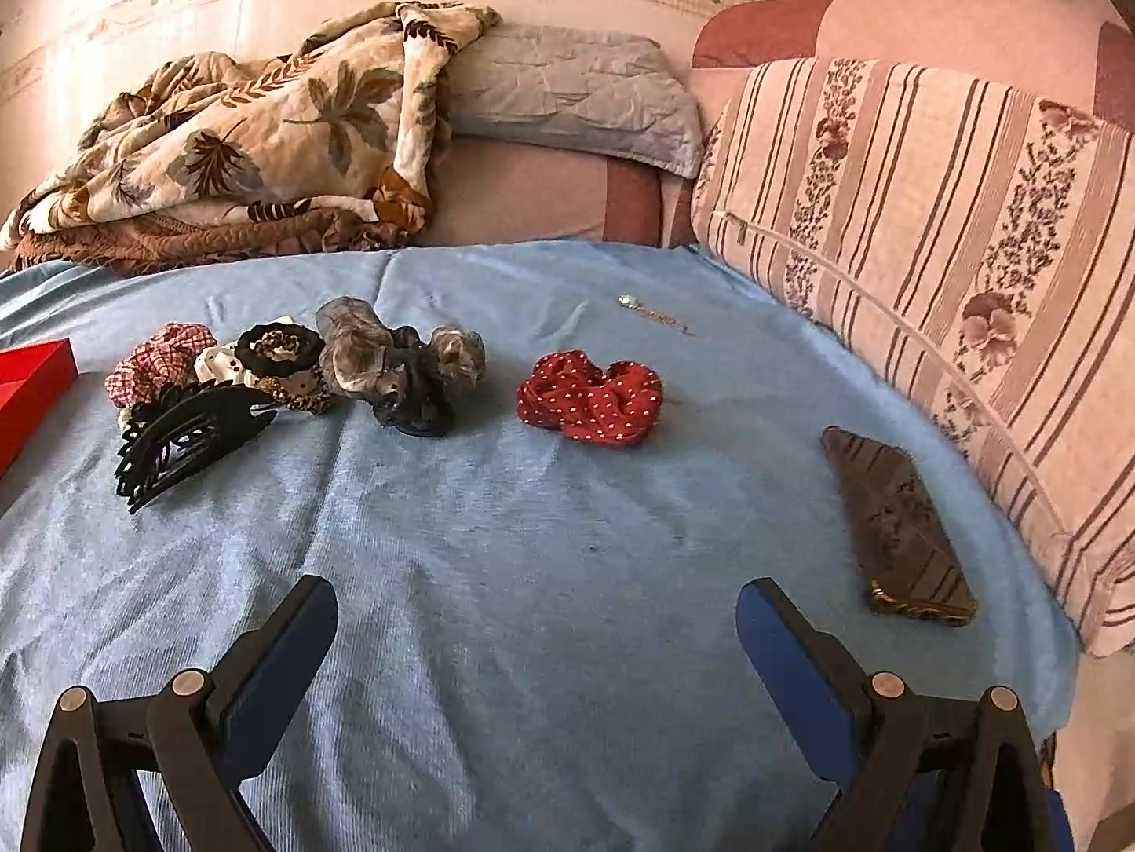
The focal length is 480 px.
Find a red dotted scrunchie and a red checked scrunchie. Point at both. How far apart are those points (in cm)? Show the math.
Red dotted scrunchie: at (593, 399), depth ≈ 24.6 cm
Red checked scrunchie: at (154, 363), depth ≈ 24.1 cm
Difference in the image plane ≈ 28.4 cm
Depth difference = 24.6 − 24.1 = 0.5 cm
Distance = √(difference in the image plane² + depth difference²) = √(28.4² + 0.5²) = 28.4 cm
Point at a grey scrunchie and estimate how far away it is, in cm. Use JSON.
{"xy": [397, 360], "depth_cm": 24.3}
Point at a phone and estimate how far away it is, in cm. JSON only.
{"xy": [895, 526], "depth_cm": 21.9}
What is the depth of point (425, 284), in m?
0.453
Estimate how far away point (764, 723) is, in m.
0.142
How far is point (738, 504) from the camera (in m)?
0.239
